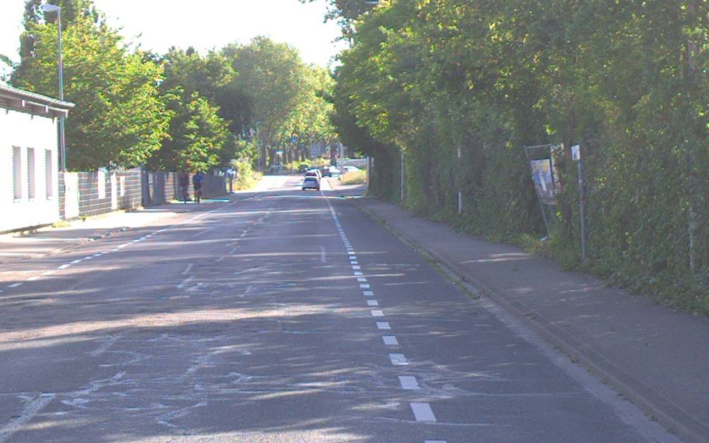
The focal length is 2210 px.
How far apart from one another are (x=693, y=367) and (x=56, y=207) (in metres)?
47.6

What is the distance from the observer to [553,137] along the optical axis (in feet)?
146

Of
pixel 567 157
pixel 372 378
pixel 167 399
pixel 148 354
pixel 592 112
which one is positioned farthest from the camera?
pixel 567 157

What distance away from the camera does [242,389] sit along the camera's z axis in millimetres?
15022

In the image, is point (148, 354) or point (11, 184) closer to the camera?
point (148, 354)

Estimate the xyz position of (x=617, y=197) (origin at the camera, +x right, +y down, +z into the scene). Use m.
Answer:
(3.71, -0.33, 31.27)

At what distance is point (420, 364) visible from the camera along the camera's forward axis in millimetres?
17259

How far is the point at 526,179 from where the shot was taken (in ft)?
149

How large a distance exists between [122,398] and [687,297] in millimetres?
10364

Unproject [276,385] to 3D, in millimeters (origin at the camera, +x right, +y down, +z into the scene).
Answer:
(-543, 1135, 15420)

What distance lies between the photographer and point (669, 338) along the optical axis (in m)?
18.7

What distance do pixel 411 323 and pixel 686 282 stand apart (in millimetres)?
4349

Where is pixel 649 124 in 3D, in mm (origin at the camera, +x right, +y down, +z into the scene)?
(3759, -1232, 28172)

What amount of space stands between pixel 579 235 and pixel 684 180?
39.5 feet

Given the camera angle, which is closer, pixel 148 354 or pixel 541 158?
pixel 148 354

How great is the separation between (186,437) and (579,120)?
24200 mm

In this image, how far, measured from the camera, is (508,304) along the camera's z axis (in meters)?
24.9

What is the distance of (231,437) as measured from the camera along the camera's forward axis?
12.5 meters

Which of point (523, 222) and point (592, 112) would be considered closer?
point (592, 112)

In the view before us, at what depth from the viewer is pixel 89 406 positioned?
14.1 m

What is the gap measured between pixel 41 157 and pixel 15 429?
4741 cm

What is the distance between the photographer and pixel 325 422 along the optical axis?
13.0 meters

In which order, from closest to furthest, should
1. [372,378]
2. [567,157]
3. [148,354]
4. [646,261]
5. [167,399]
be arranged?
[167,399] → [372,378] → [148,354] → [646,261] → [567,157]
